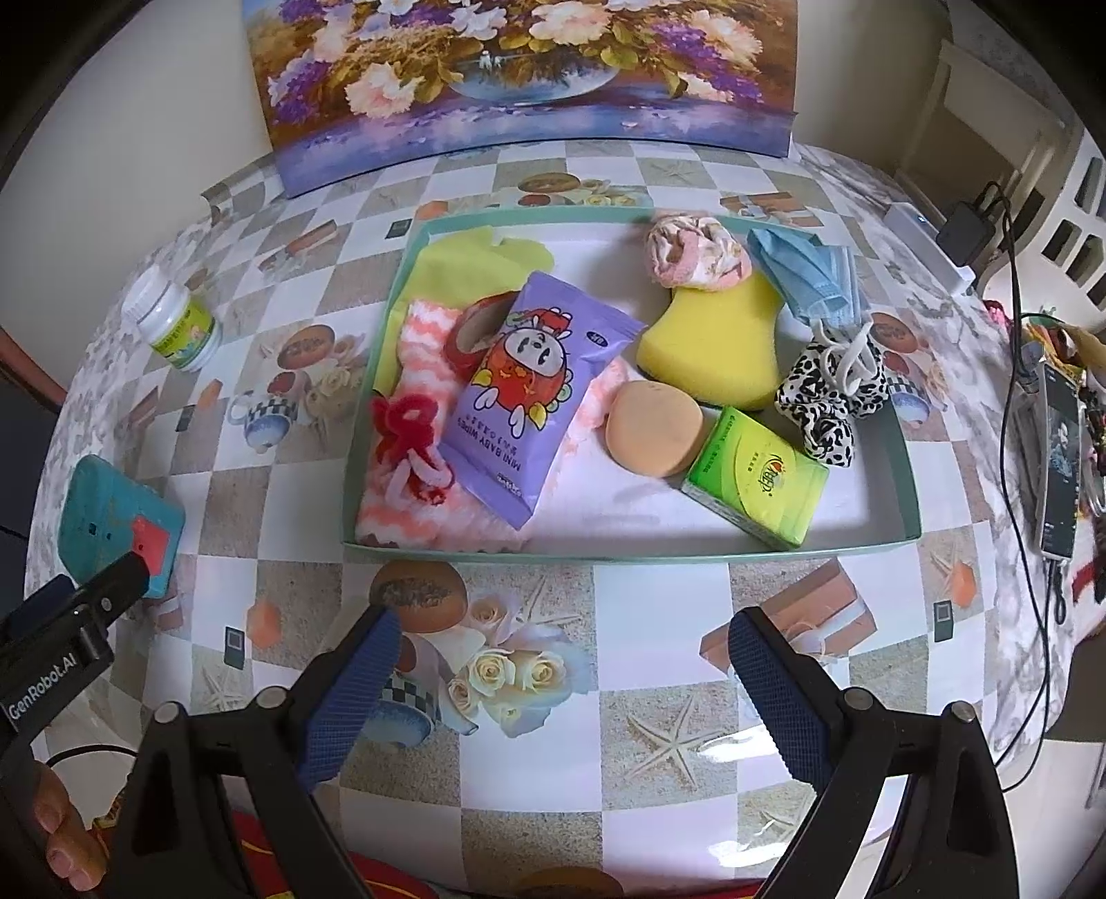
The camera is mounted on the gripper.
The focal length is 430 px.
Determine the 3D coordinates of the purple cartoon packet in the camera frame, defined as x right, y down, z forward, and express them in mm.
Answer:
(-20, -29, 173)
